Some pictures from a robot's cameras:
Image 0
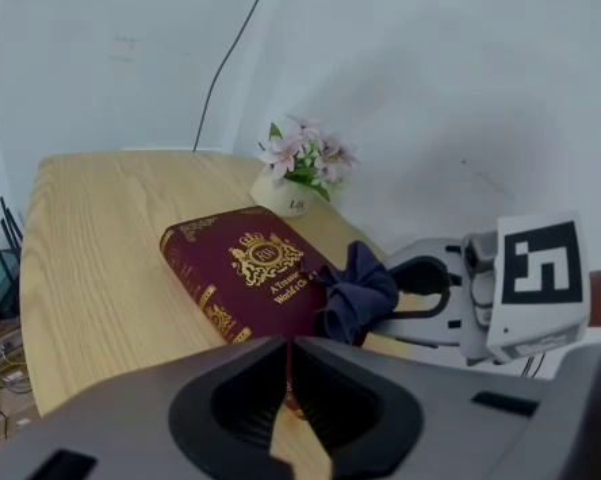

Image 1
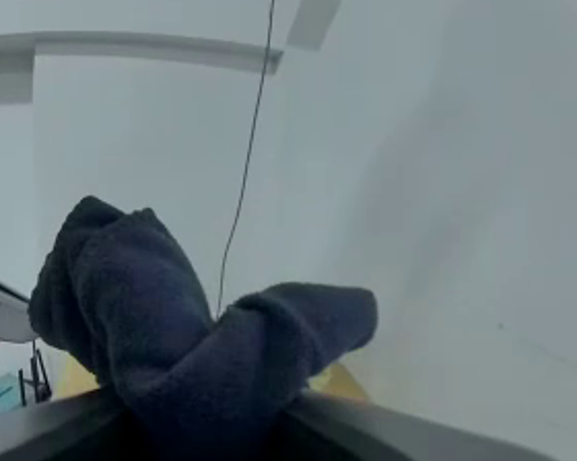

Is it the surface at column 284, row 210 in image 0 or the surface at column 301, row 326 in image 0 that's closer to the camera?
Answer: Comparing the surface at column 284, row 210 in image 0 with the surface at column 301, row 326 in image 0, the nearer to the camera is the surface at column 301, row 326 in image 0.
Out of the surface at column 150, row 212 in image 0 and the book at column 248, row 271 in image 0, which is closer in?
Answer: Measured from the camera, the closer of the surface at column 150, row 212 in image 0 and the book at column 248, row 271 in image 0 is the book at column 248, row 271 in image 0.
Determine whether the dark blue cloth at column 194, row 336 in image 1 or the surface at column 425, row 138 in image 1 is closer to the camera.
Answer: Of the dark blue cloth at column 194, row 336 in image 1 and the surface at column 425, row 138 in image 1, the shallower in depth is the dark blue cloth at column 194, row 336 in image 1.
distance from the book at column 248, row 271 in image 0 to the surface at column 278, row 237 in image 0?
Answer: The vector from the book at column 248, row 271 in image 0 to the surface at column 278, row 237 in image 0 has a length of 78 mm.
